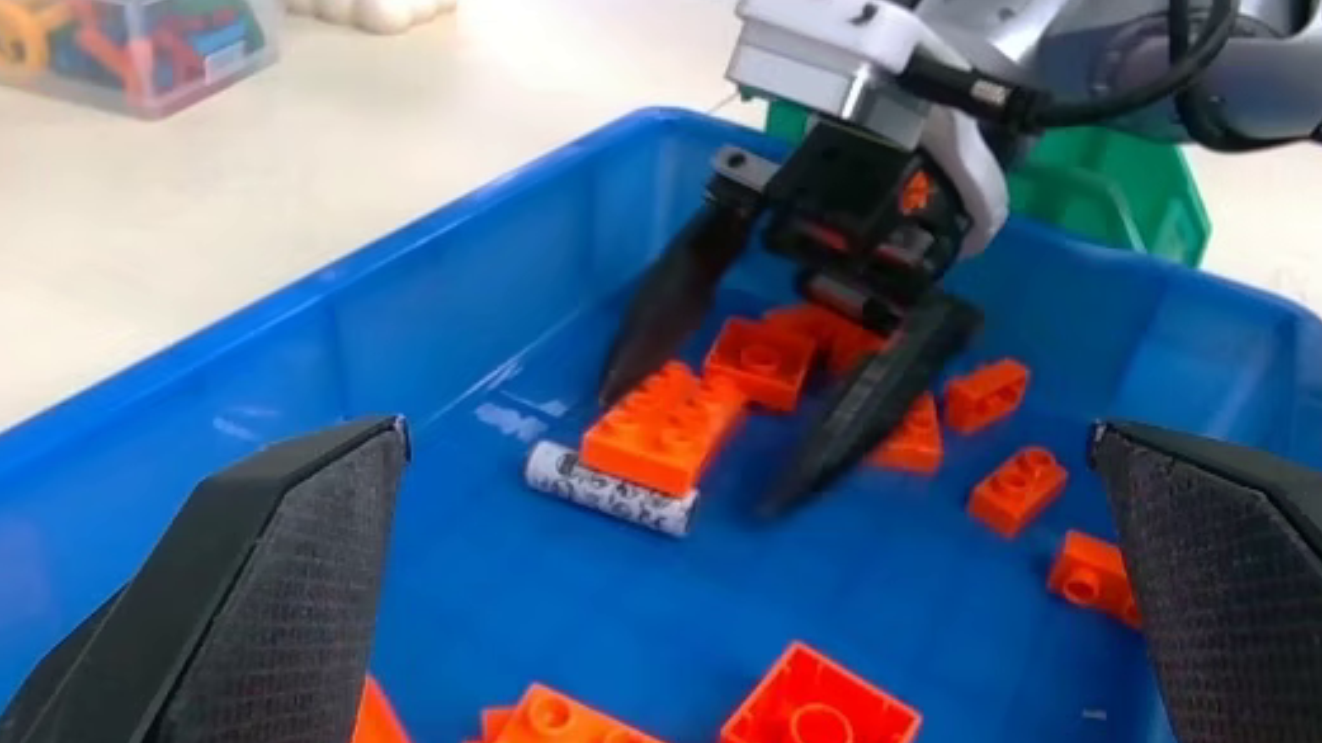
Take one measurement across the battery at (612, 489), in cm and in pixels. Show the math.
Actual size ≈ 4.7 cm
Opposite edges: (526, 460), (689, 516)
Apparent size = √((689 − 526)² + (516 − 460)²) = 172 px
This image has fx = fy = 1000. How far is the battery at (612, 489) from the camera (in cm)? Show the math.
Depth = focal length × actual size ÷ apparent size = 1000 × 4.7 ÷ 172 = 27.3 cm
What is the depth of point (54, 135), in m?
0.443
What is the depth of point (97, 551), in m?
0.205
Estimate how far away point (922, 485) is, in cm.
29.1
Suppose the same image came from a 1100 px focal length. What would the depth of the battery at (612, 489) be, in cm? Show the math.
Depth = focal length × actual size ÷ apparent size = 1100 × 4.7 ÷ 172 = 30.1 cm
